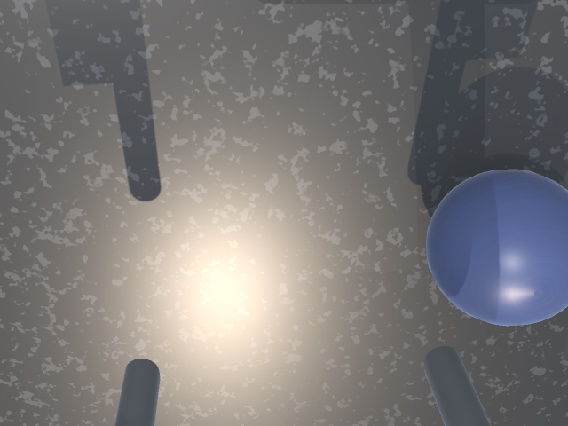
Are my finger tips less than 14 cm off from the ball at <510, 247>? yes
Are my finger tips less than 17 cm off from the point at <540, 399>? yes
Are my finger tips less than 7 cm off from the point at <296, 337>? yes
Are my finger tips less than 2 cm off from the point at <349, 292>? no
